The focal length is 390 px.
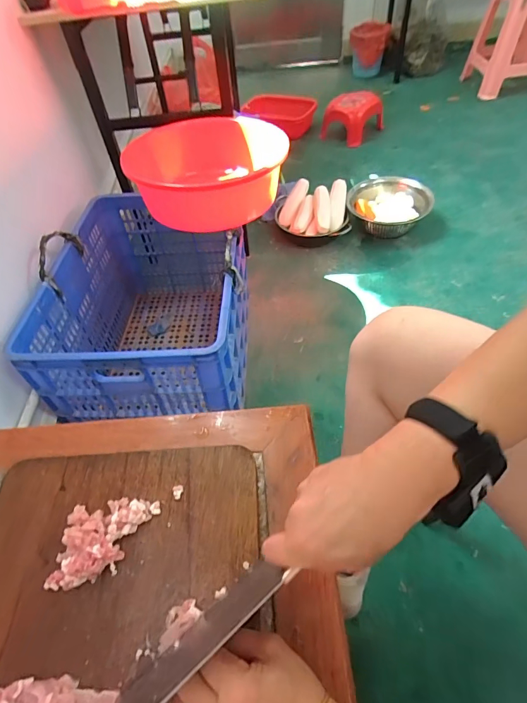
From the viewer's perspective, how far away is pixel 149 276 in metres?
1.297

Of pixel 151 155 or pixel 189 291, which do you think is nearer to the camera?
pixel 151 155

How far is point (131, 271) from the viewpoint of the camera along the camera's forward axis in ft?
4.160

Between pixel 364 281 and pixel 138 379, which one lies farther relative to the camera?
pixel 364 281

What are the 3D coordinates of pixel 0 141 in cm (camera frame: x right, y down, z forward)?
(-77.5, -62.0, 112.1)

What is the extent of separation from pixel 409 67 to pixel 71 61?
199.0 centimetres

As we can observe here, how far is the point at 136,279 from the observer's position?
1.295 m

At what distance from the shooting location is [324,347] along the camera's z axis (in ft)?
3.826

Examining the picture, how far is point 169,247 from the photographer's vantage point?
122.9cm

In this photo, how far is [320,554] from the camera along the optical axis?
0.283 m

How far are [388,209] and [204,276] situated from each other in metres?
0.752

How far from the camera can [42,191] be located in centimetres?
127.3

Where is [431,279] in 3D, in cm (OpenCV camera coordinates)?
(58.1, -25.0, 134.9)

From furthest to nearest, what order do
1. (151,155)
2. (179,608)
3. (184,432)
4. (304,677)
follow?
(151,155) > (184,432) > (179,608) > (304,677)

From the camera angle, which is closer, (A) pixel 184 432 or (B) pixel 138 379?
(A) pixel 184 432

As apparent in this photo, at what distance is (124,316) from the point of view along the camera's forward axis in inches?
49.53

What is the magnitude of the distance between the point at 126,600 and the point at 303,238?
1.313 m

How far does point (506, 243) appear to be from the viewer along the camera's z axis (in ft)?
4.571

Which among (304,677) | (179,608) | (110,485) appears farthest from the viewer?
(110,485)

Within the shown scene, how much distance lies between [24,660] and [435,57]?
2.775 m

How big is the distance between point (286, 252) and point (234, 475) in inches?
46.00

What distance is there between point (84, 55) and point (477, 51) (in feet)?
6.410

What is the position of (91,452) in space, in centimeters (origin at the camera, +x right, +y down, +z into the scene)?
(-22.7, 13.3, 50.9)
